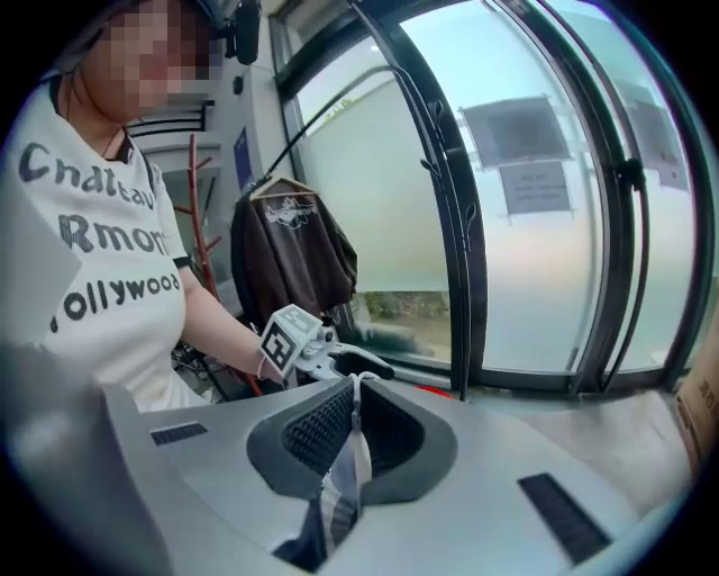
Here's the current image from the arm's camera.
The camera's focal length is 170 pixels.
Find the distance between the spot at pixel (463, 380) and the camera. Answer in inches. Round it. Maybe 19 inches.
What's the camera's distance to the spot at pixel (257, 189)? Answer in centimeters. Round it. 67 centimeters from the camera.
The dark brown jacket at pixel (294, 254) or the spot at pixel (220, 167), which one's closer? It's the dark brown jacket at pixel (294, 254).
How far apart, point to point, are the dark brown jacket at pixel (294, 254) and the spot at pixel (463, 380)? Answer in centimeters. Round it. Around 87 centimeters.
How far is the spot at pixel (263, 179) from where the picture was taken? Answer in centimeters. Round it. Roughly 73 centimeters.
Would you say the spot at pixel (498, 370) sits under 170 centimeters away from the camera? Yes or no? yes
